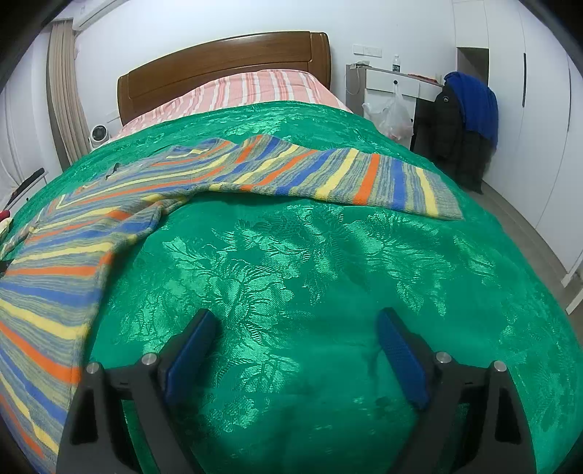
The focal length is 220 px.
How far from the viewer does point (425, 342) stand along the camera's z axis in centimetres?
7.2

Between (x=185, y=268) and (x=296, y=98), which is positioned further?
(x=296, y=98)

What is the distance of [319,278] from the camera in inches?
4.68

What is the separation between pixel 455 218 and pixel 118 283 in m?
0.260

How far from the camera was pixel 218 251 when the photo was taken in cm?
13.8

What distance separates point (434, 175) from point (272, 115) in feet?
1.397

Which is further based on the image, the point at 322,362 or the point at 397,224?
the point at 397,224

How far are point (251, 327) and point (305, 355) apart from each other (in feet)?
0.095

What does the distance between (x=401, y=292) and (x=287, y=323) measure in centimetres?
6.2

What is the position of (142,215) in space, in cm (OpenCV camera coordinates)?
(-14.1, -3.1, 17.1)

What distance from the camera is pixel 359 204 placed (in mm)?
167

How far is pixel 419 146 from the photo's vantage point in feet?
4.663

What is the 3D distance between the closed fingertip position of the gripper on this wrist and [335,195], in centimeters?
9.6

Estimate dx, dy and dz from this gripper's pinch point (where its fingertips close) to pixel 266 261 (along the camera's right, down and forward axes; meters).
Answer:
(-0.017, -0.029, 0.001)

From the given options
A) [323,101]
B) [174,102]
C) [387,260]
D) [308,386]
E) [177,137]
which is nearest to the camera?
[308,386]

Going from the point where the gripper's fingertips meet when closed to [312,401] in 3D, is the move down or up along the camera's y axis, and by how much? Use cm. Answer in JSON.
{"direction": "down", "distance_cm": 2.3}

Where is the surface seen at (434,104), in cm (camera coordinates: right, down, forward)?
(106.2, -109.4, 119.3)

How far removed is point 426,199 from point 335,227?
0.094 m

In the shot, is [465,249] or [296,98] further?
[296,98]

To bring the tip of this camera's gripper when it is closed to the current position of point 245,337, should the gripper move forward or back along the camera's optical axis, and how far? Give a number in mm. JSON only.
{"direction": "back", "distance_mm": 33}

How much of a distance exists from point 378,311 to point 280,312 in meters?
0.048

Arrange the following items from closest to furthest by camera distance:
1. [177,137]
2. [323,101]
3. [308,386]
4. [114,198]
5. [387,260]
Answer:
1. [308,386]
2. [387,260]
3. [114,198]
4. [177,137]
5. [323,101]

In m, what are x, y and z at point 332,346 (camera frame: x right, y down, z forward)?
(0.016, 0.043, 0.091)

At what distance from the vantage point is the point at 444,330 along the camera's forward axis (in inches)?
3.51

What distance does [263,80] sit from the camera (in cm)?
114.7

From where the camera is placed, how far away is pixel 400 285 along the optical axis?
0.367 feet

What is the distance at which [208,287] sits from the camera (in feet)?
0.385
